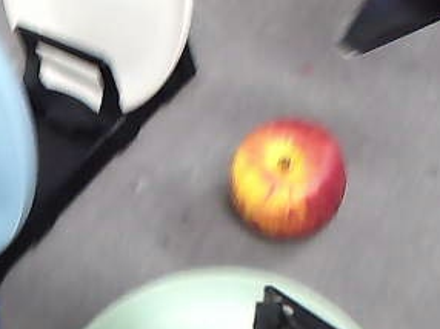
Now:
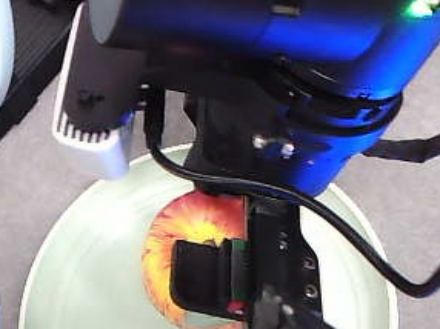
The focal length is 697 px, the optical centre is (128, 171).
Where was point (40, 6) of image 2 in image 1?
[61, 135]
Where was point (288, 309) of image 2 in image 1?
on the gripper
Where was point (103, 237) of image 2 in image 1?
out of view
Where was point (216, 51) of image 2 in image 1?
moved
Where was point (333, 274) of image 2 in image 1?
out of view
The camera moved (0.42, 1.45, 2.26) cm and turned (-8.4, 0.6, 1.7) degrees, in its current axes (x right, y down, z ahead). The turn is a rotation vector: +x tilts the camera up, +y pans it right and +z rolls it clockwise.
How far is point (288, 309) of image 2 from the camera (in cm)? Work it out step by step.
Match in image 1: it moves with the camera, so can't triangulate
Depth by eye: about 11.7 cm
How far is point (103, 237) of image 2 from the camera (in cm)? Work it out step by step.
Match in image 1: out of view, so can't triangulate
Depth by eye: about 43.2 cm
